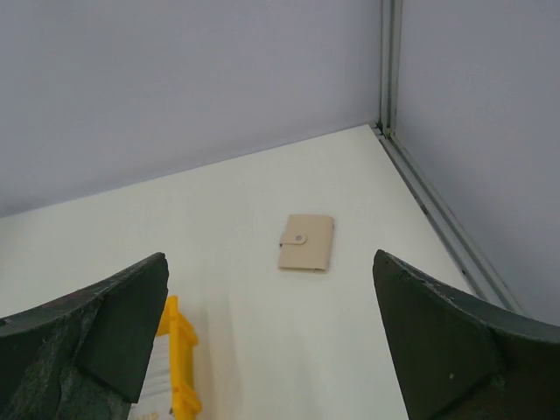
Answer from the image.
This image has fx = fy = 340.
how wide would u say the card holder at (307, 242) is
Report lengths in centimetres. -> Roughly 8.5 centimetres.
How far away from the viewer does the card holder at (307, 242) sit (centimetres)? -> Roughly 56.3 centimetres.
